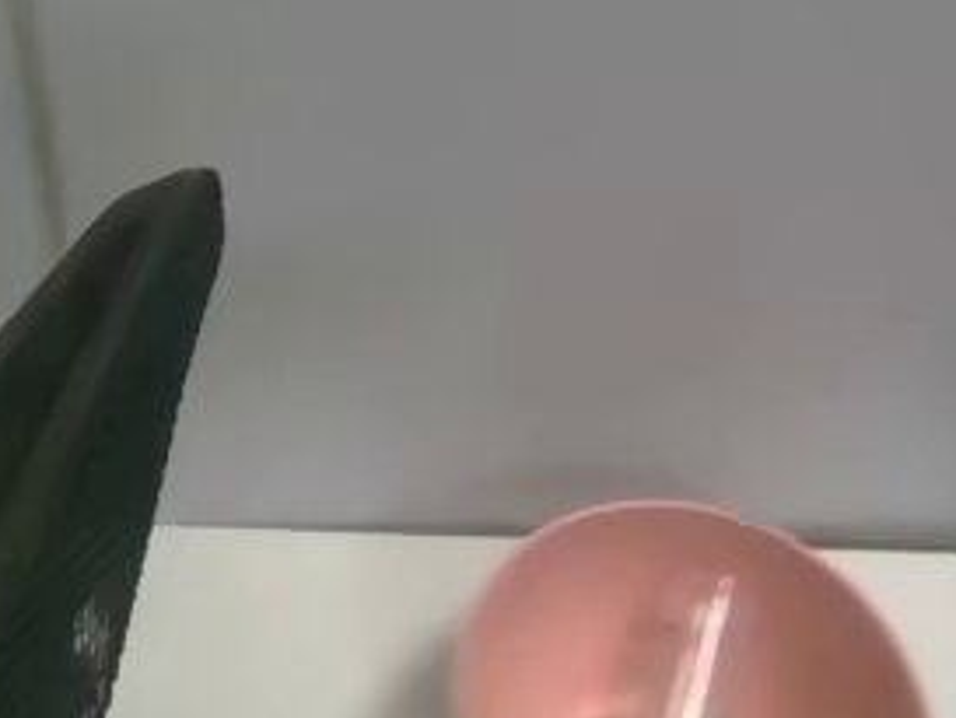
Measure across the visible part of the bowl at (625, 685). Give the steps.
True size ≈ 14.5 cm
Endpoints: (453, 681), (918, 694)
Apparent size = √((918 - 453)² + (694 - 681)²) = 465 px
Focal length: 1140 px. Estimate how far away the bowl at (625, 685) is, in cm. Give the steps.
Depth = focal length · true size / apparent size = 1140 · 14.5 / 465 = 35.5 cm
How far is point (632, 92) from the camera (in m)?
0.329
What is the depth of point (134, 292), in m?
0.106
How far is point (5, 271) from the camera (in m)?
0.353
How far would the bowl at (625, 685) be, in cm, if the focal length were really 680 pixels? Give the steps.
Depth = focal length · true size / apparent size = 680 · 14.5 / 465 = 21.2 cm
